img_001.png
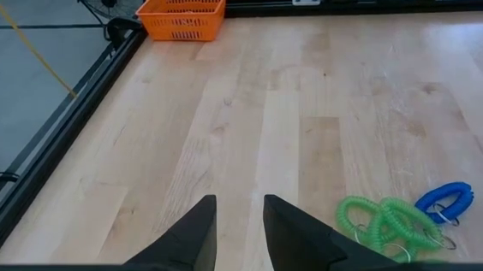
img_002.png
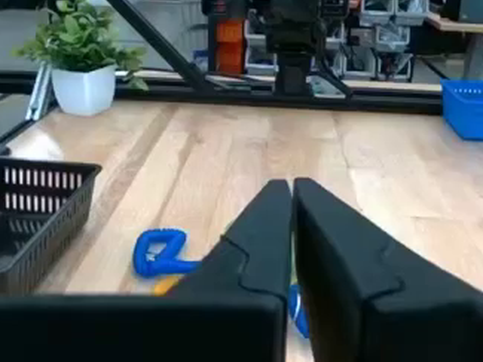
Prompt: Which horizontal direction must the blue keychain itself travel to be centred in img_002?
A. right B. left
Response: A

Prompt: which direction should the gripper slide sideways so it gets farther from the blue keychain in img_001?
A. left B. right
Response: A

